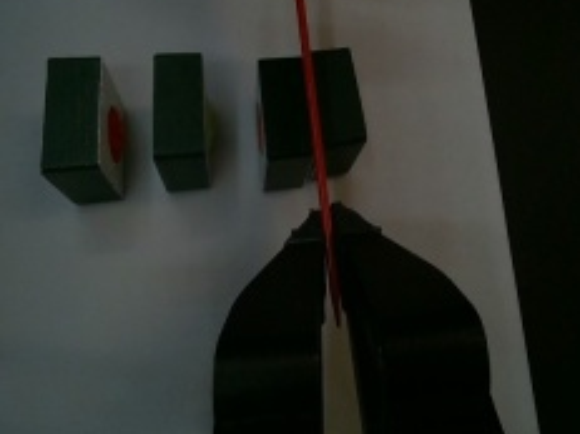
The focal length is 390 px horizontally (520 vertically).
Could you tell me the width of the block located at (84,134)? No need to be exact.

3 cm

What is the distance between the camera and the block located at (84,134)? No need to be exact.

14 cm

